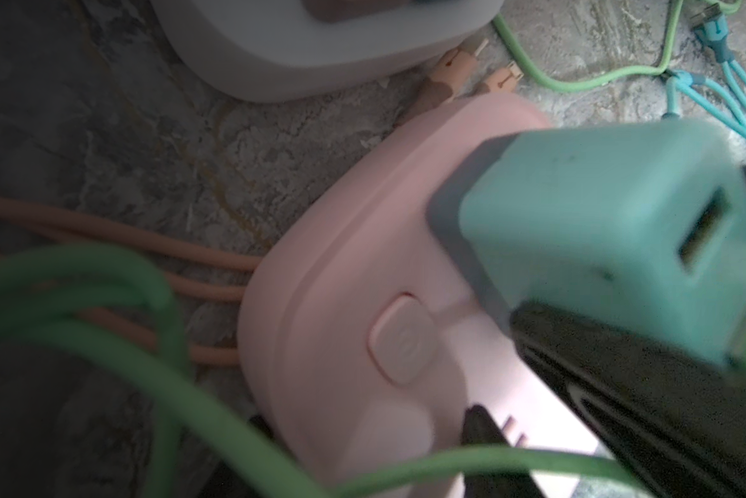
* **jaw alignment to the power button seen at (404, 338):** Right by 0.9 cm / up by 2.2 cm
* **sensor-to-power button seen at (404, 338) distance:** 8.8 cm
